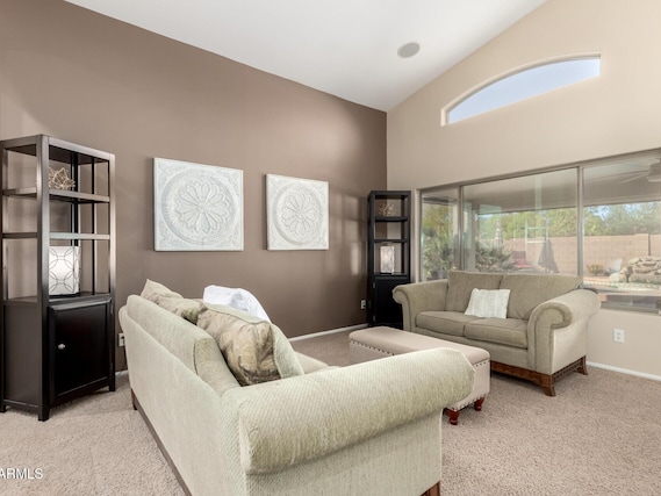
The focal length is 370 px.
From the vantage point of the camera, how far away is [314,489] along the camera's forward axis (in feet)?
3.79

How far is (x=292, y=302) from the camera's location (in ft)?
14.9

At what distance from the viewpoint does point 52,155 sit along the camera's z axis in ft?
9.30

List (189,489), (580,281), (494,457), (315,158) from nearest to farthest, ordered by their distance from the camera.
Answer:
(189,489)
(494,457)
(580,281)
(315,158)

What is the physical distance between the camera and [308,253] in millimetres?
4693

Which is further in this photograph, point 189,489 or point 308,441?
point 189,489

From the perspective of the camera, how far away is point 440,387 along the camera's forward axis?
4.60 ft

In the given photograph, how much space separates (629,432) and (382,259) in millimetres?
3308

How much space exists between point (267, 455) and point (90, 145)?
326 centimetres

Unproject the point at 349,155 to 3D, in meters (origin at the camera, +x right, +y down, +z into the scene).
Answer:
(0.26, -1.32, 5.18)

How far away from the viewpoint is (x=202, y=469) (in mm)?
1380

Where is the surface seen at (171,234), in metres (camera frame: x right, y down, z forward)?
(-1.55, -0.14, 3.58)

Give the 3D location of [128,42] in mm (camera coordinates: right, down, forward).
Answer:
(-1861, -1894, 3380)

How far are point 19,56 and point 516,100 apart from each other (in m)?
4.76

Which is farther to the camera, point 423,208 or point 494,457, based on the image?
point 423,208

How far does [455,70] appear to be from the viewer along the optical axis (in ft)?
15.6

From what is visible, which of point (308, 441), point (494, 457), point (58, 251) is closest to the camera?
point (308, 441)

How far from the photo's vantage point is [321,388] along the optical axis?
1.12 m

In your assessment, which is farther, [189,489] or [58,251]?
[58,251]

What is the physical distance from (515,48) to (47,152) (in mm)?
4665

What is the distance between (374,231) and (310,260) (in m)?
1.06

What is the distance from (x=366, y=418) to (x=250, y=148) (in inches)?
143

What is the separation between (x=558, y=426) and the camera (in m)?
2.33
